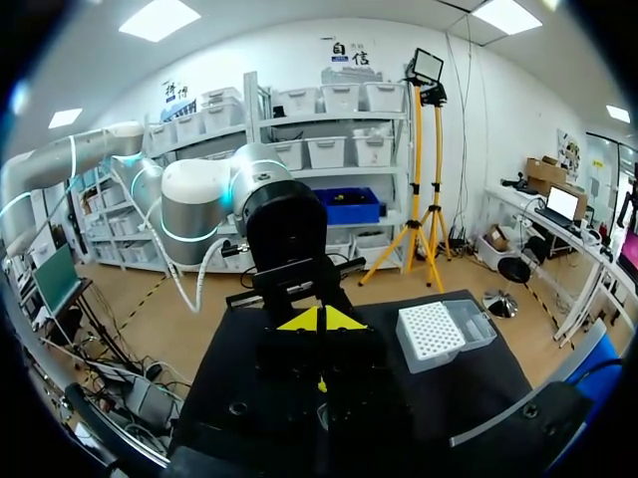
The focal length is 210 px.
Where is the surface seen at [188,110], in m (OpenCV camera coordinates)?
(-1.517, -1.397, 1.706)

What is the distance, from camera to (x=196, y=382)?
0.292 metres

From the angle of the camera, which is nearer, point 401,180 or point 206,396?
point 206,396

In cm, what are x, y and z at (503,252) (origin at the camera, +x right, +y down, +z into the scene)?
(177.8, 18.5, 149.7)

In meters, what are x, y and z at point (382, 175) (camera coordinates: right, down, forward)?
(0.588, -0.580, 1.993)

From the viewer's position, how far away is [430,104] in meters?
1.362

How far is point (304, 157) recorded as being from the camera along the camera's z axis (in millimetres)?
1581

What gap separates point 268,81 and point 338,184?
4.279 feet

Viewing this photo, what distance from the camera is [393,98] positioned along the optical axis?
1233 millimetres

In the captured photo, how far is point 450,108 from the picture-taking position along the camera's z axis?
163.7cm

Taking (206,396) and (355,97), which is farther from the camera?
(355,97)

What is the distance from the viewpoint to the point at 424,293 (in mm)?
1598

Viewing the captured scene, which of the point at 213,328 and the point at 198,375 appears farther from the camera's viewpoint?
the point at 213,328

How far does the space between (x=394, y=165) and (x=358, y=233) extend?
2.414 ft

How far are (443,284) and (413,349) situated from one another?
1.629 metres

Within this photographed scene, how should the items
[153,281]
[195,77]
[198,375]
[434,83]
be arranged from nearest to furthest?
[198,375] < [434,83] < [195,77] < [153,281]

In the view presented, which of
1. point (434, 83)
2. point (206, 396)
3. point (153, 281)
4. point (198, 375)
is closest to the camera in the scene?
point (206, 396)

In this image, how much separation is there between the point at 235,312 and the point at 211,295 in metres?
1.464

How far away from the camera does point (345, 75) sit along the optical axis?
1.582 meters

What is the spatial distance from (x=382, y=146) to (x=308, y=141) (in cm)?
52.8

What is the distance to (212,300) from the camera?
162.7cm

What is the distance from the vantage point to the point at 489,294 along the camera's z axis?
1.340m

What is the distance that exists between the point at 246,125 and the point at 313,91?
1.844 ft
